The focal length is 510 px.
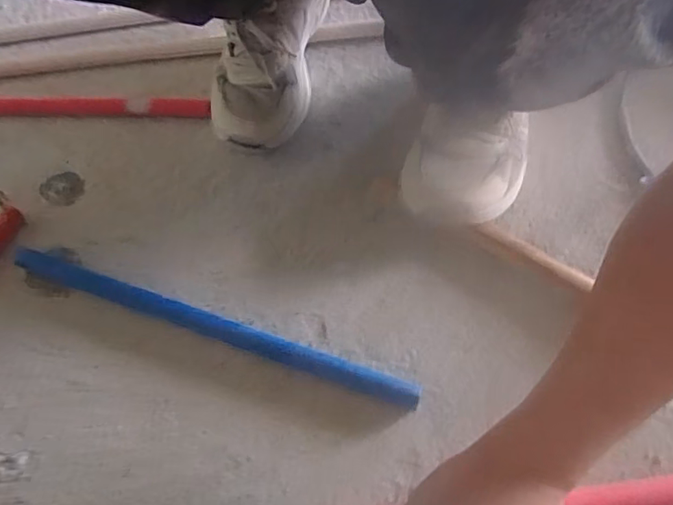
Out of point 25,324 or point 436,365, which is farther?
point 25,324

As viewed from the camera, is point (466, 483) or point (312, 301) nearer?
point (466, 483)

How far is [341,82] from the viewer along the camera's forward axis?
643mm

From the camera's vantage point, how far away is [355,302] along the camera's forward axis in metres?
0.455

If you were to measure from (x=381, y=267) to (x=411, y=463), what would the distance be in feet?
0.559

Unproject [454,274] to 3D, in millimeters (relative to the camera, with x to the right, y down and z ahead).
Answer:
(108, 21, 462)

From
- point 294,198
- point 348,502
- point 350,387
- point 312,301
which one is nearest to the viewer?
point 348,502

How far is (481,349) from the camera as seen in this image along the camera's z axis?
0.425 m

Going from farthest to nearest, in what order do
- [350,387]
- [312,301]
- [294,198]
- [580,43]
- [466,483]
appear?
[294,198]
[312,301]
[350,387]
[466,483]
[580,43]

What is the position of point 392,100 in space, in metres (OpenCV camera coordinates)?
(0.068, -0.184, 0.616)

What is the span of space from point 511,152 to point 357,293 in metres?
0.199

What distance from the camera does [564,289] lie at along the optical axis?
0.439 m

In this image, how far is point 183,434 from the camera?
1.317 ft

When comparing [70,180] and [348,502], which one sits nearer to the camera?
[348,502]

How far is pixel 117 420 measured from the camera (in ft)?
1.352

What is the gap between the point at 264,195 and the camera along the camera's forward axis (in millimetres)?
545

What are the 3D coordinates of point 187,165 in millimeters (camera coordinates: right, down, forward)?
(-165, -97, 567)

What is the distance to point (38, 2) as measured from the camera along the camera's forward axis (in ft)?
2.580

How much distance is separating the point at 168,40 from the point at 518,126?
1.614 ft

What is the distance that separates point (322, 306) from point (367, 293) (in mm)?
42

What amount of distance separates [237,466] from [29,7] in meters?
0.773

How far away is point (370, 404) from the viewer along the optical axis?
15.91 inches

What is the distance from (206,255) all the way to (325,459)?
0.224m
